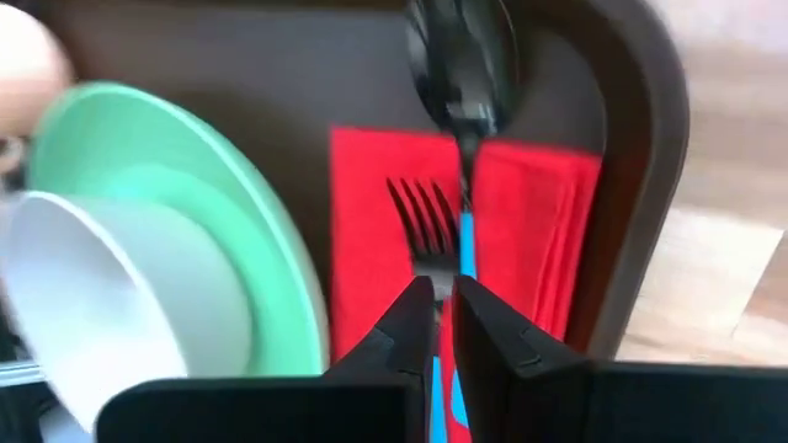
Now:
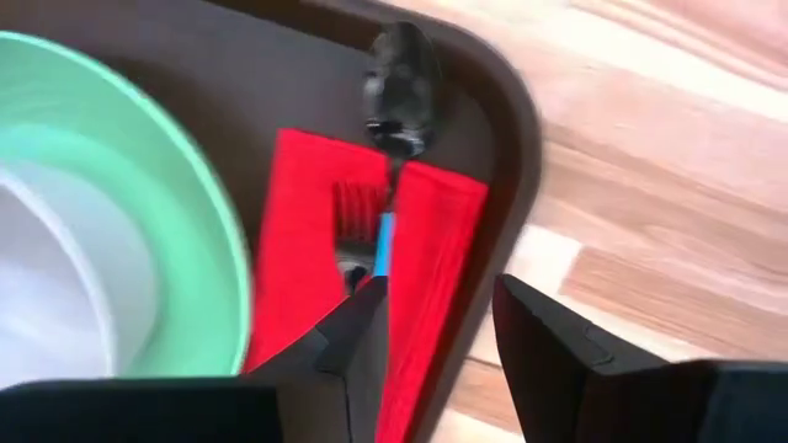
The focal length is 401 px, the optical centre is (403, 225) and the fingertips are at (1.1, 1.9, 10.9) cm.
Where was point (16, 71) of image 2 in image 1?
[103, 125]
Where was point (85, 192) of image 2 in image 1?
[166, 219]
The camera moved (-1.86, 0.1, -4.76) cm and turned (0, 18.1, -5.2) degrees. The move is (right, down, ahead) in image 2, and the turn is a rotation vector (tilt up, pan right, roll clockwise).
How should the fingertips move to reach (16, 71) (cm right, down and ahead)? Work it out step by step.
Same point in image 1: (103, 125)
Lens distortion: small
With the camera's turn undone = (103, 125) rotated by (0, -18.1, 5.2) degrees = (-150, 42)
Parallax in x = -150 - 16 = -166 px
Pixels from centre = -150 - 403 = -553 px
Depth = (focal length * move right - pixels from centre * move ahead) / parallax = (401 * (-1.86) - (-553) * (-4.76)) / (-166) = (-745.86 - 2632.28) / (-166) = -3378.14 / (-166) = 20.4 cm
Right of the camera ≈ -19.9 cm
Down from the camera ≈ -7.9 cm
From the fingertips = (right, down, depth) - fingertips = (-19.9, -7.9, 20.4) - (1.1, 1.9, 10.9) = (-21.0, -9.8, 9.5) cm
Between the fingers? no
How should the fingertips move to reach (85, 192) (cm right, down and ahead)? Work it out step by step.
Same point in image 1: (166, 219)
Lens distortion: small
With the camera's turn undone = (166, 219) rotated by (0, -18.1, 5.2) degrees = (-51, 182)
Parallax in x = -51 - 85 = -136 px
Pixels from centre = -51 - 403 = -454 px
Depth = (focal length * move right - pixels from centre * move ahead) / parallax = (401 * (-1.86) - (-454) * (-4.76)) / (-136) = (-745.86 - 2161.04) / (-136) = -2906.9 / (-136) = 21.4 cm
Right of the camera ≈ -17.2 cm
Down from the camera ≈ -1.8 cm
From the fingertips = (right, down, depth) - fingertips = (-17.2, -1.8, 21.4) - (1.1, 1.9, 10.9) = (-18.3, -3.7, 10.5) cm
Between the fingers? no
